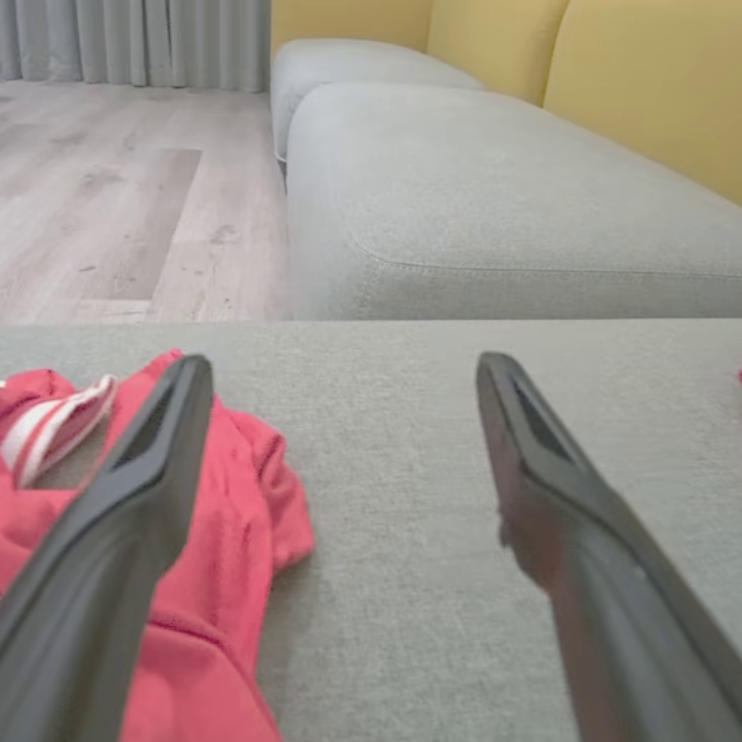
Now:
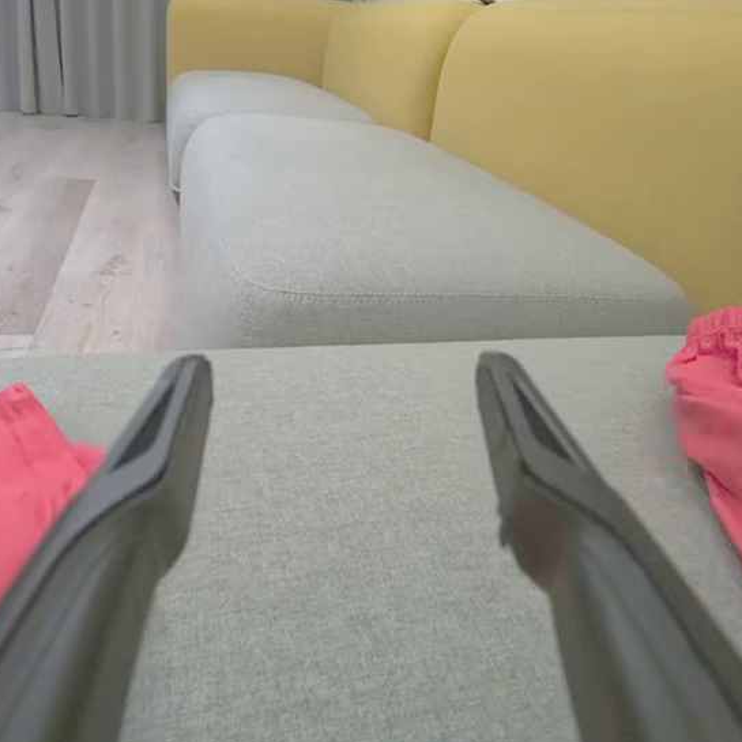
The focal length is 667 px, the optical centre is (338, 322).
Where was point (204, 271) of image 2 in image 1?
[321, 242]
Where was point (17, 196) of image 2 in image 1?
[130, 167]
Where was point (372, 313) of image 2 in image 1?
[494, 287]
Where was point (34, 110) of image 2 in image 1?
[144, 83]
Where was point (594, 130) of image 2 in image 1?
[732, 94]
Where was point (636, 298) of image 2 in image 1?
out of view
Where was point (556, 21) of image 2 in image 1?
out of view
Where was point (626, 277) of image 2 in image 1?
out of view
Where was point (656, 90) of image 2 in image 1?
out of view
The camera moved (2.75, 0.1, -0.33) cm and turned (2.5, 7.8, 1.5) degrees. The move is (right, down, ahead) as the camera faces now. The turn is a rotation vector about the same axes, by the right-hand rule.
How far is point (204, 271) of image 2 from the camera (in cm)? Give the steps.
Same point in image 1: (321, 242)
Lens distortion: small
With the camera's turn undone = (321, 242) rotated by (-2.5, -7.8, -1.5) degrees = (228, 272)
Disparity in x = 228 - 204 = 24 px
Pixels from centre = 228 - 338 = -110 px
Depth = (focal length * move right - pixels from centre * move ahead) / disparity = (667 * 2.75 - (-110) * (-0.33)) / 24 = (1834.25 - 36.3) / 24 = 1797.95 / 24 = 74.9 cm
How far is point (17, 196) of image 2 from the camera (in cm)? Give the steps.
Same point in image 1: (130, 167)
Lens distortion: small
With the camera's turn undone = (130, 167) rotated by (-2.5, -7.8, -1.5) degrees = (24, 197)
Disparity in x = 24 - 17 = 7 px, too small to triangulate
Estimated depth ≈ 189.8 cm
